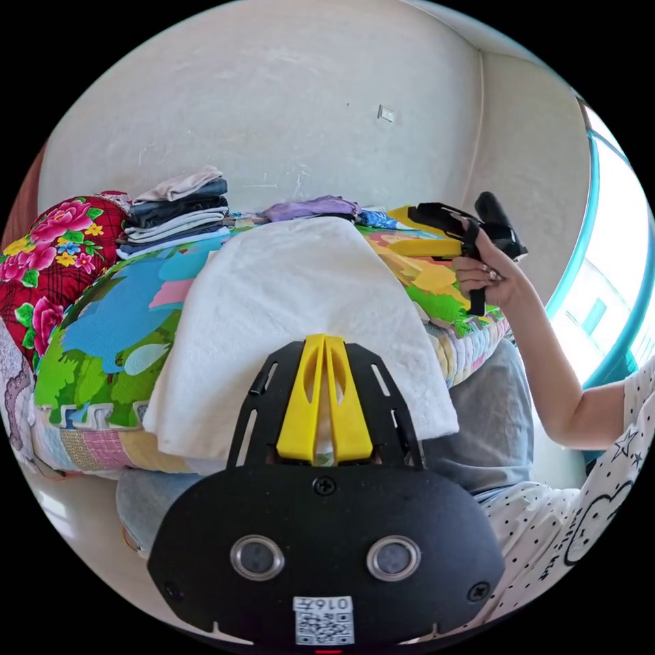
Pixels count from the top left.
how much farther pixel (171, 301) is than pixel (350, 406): 9.1 inches
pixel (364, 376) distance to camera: 3.6 inches
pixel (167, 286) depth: 13.6 inches
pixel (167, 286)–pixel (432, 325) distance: 23.2 inches
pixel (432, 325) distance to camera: 13.6 inches
